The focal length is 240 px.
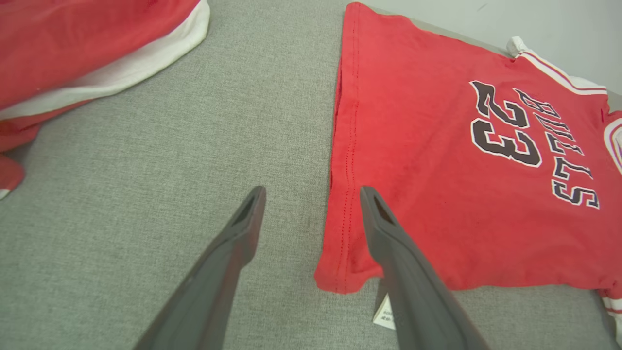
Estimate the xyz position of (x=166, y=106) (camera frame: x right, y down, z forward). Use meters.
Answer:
(-0.107, -0.046, 0.175)

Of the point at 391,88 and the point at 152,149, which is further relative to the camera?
the point at 391,88

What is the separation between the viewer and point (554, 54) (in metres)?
0.514

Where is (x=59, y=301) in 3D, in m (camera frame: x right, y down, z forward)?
(-0.137, 0.074, 0.122)

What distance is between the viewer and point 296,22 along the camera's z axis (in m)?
0.253

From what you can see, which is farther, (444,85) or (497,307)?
(444,85)

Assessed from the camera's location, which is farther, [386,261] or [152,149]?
[152,149]

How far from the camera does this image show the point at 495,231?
17.9 cm

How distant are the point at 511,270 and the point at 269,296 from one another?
174mm

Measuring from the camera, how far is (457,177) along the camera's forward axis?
19.3cm

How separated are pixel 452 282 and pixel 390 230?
121mm

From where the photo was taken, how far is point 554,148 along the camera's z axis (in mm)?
234

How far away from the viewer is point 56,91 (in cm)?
14.4

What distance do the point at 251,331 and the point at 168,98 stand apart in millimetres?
171

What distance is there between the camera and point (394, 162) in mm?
187

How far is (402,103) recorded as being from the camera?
0.218 metres
